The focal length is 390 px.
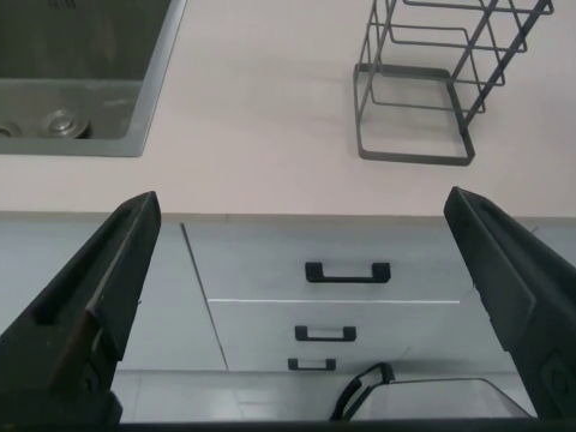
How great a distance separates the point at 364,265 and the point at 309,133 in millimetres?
172

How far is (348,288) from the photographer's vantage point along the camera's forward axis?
1.742 feet

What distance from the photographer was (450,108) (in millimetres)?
466

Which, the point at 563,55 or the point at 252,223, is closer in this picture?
the point at 252,223

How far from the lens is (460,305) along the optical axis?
1.930 feet

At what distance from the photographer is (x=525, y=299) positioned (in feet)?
0.29

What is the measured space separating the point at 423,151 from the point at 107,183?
1.053 feet

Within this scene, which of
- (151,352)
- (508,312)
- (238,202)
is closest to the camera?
(508,312)

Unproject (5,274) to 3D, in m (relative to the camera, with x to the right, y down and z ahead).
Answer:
(-0.376, 0.077, 0.500)

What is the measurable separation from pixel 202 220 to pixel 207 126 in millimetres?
117

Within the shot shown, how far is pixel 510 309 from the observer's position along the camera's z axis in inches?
3.72

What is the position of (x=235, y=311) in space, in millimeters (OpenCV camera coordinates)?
(-81, 145, 592)

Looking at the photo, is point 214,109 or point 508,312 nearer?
point 508,312

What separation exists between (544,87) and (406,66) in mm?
185

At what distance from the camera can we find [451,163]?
0.41 metres

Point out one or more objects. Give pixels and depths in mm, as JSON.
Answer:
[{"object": "cabinet drawers", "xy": [347, 275], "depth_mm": 492}]

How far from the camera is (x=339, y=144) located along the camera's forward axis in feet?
1.37

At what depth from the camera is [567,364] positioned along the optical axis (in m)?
0.08
